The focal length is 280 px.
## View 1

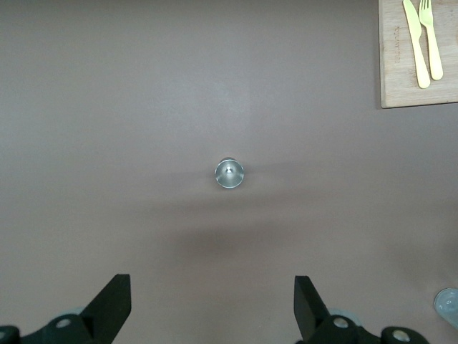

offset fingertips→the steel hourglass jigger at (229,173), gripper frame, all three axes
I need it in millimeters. right: 5 mm / up: 30 mm / forward: 391 mm
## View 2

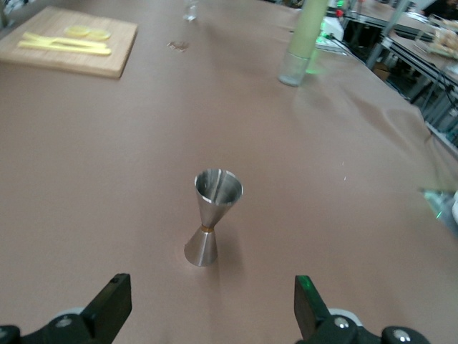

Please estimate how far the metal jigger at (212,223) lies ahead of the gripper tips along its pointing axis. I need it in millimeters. 138 mm
